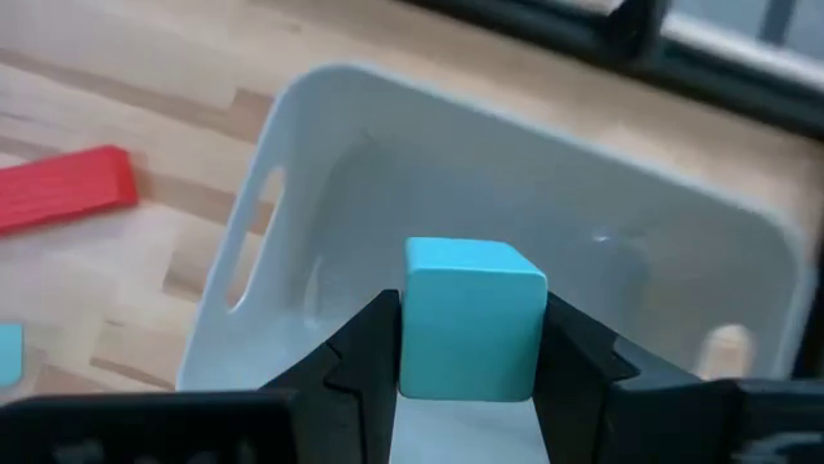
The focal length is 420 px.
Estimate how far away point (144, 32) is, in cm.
21.8
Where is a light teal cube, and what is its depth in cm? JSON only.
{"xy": [477, 285], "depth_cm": 8.7}
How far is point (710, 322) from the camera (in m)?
0.180
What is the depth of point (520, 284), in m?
0.087
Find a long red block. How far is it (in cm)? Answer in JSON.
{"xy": [70, 186], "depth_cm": 20.1}
